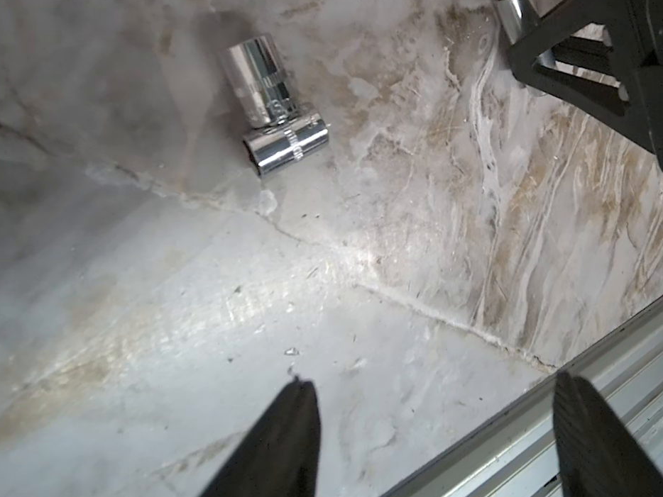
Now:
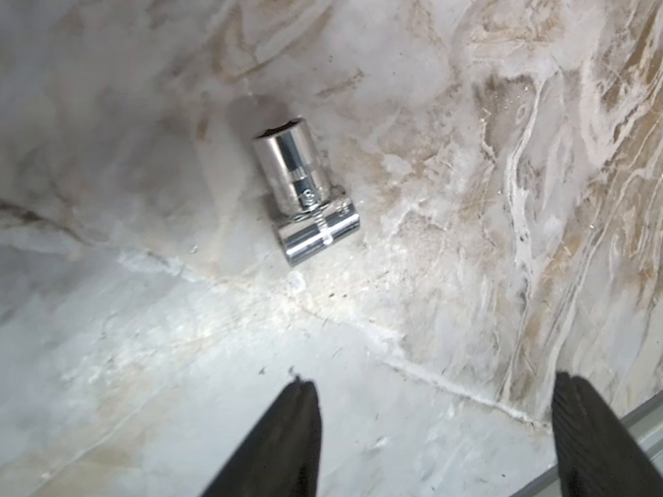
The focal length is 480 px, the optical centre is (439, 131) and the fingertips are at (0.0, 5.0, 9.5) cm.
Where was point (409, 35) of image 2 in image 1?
out of view
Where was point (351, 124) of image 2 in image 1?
[316, 46]
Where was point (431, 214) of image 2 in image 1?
[399, 139]
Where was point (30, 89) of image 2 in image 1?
out of view
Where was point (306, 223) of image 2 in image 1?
[276, 136]
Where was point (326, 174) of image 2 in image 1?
[293, 92]
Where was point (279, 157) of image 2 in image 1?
[245, 64]
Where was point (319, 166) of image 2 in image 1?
[287, 83]
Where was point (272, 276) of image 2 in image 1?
[243, 195]
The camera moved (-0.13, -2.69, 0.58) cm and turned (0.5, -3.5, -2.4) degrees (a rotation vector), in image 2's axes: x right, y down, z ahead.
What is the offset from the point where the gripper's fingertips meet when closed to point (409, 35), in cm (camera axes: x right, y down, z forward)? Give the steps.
Same point in image 1: out of view, so can't triangulate
Depth ≈ 18.0 cm
Right of the camera ≈ -1.1 cm
Down from the camera ≈ -3.4 cm
Offset = (right, down, depth) - fingertips = (-1.1, -3.4, 18.0) - (0.0, 5.0, 9.5) = (-1.1, -8.4, 8.5) cm
Would closing now pinch that exact spot? no
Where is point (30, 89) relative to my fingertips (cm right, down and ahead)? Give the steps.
Same point in image 1: out of view, so can't triangulate
Depth ≈ 12.5 cm
Right of the camera = (x - centre x) · depth / focal length = (30 - 439) · 12.5 / 480 = -10.7 cm
Down from the camera = (y - centre y) · depth / focal length = (89 - 131) · 12.5 / 480 = -1.1 cm
Offset = (right, down, depth) - fingertips = (-10.7, -1.1, 12.5) - (0.0, 5.0, 9.5) = (-10.7, -6.1, 3.0) cm
Would closing now pinch that exact spot? no
